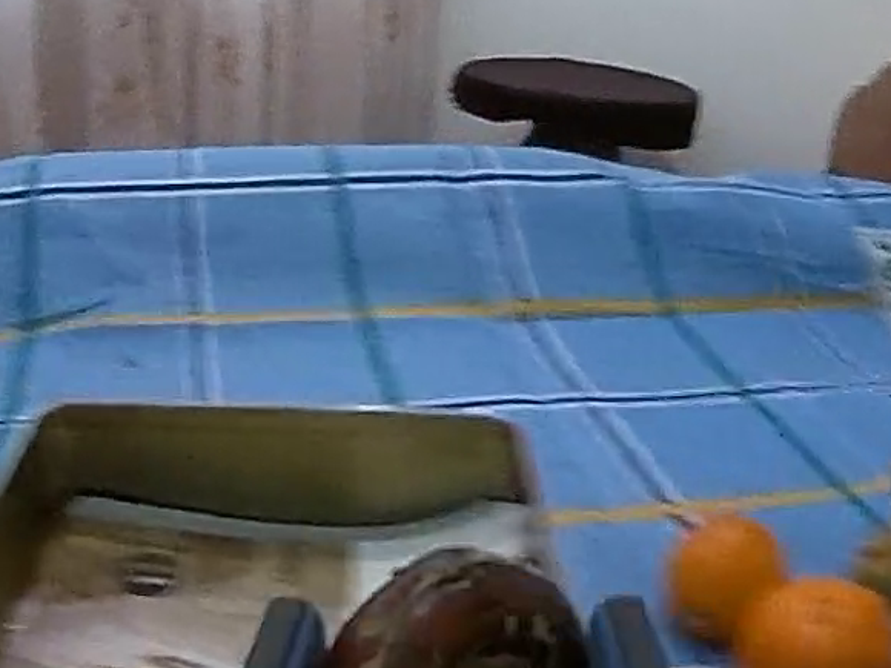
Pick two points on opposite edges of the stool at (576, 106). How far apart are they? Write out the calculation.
Real span ~ 59.0 cm
Edge pixels: (450, 83), (695, 129)
Apparent span = sqrt((695 - 450)**2 + (129 - 83)**2) = 249 px
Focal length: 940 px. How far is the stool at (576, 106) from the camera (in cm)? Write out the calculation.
Distance = focal length * real span / apparent span = 940 * 59.0 / 249 = 222.7 cm
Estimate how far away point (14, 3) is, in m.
1.158
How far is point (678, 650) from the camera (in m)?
0.262
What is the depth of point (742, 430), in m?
0.380
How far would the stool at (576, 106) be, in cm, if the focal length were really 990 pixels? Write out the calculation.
Distance = focal length * real span / apparent span = 990 * 59.0 / 249 = 234.6 cm
